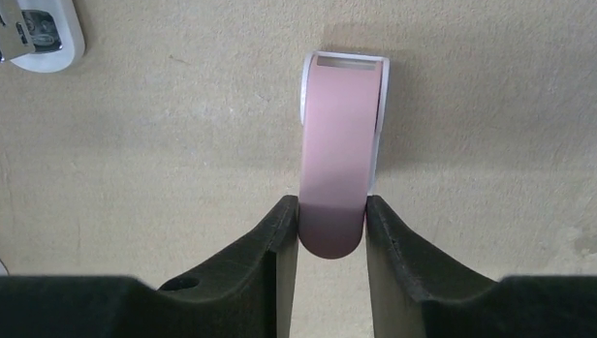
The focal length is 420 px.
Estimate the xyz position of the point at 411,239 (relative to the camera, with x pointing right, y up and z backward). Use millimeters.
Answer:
(27, -17, -100)

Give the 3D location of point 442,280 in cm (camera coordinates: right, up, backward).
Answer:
(2.6, -2.0, -7.3)

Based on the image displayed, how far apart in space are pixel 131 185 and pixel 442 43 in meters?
0.145

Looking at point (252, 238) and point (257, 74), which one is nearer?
point (252, 238)

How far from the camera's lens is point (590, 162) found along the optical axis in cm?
15.3

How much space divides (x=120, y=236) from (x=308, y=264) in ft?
0.303

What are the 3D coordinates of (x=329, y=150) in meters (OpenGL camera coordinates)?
(0.010, 0.006, -0.131)

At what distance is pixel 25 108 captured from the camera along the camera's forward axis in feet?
0.605

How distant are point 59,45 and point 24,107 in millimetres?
43

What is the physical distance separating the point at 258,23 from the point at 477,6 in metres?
0.075

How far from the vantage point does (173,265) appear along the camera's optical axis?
0.712 feet

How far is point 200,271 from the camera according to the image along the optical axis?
84mm

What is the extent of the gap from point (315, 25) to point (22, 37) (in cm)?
9.7

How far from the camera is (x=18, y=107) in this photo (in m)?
0.184

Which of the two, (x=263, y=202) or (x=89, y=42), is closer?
(x=89, y=42)

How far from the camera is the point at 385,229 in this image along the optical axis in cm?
10.7

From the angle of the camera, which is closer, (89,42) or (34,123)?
(89,42)

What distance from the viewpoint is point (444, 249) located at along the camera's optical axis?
0.185 m

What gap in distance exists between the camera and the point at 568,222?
0.168m

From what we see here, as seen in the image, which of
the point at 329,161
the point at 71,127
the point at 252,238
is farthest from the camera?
the point at 71,127

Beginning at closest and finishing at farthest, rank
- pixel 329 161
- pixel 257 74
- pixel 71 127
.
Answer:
1. pixel 329 161
2. pixel 257 74
3. pixel 71 127

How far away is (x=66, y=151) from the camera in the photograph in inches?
7.55

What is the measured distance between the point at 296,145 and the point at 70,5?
9.5 cm
